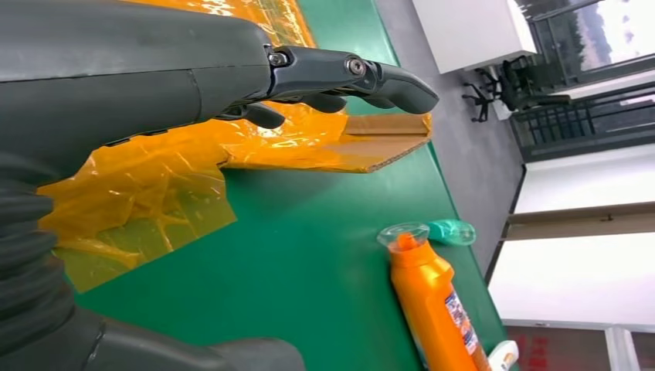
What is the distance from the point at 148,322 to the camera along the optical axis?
0.229m

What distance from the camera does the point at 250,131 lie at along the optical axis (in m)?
0.302

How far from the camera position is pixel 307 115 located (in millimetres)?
349

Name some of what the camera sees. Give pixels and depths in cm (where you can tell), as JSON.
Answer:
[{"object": "white bottle", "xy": [504, 355]}, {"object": "mat", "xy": [310, 254]}, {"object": "teal bottle", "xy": [454, 229]}, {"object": "orange bottle", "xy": [437, 308], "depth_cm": 46.4}, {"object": "yellow plastic sheet", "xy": [146, 208]}]
